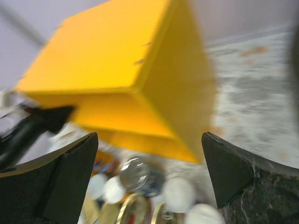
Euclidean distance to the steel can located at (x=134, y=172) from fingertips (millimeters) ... 311
